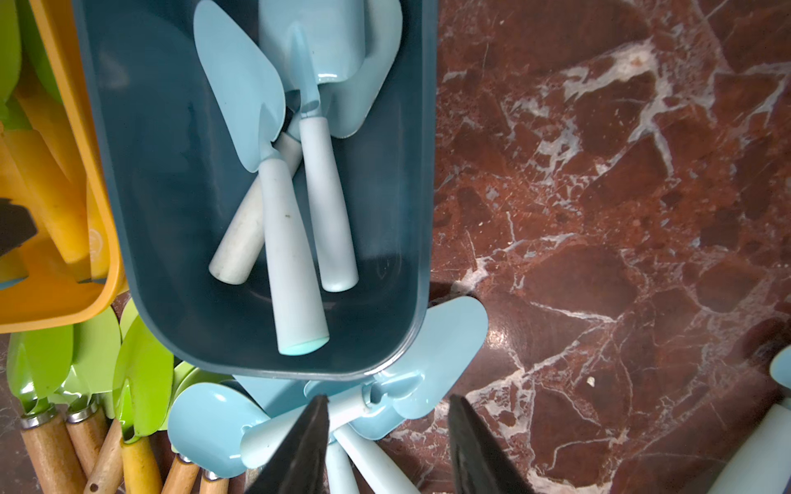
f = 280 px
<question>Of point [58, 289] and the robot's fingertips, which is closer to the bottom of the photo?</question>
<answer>the robot's fingertips</answer>
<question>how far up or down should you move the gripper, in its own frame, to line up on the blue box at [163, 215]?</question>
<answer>up by 2.9 cm</answer>
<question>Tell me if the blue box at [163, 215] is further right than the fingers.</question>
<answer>nope</answer>
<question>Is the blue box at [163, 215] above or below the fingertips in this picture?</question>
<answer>above</answer>
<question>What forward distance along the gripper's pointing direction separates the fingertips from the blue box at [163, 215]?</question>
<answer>roughly 9.6 cm</answer>
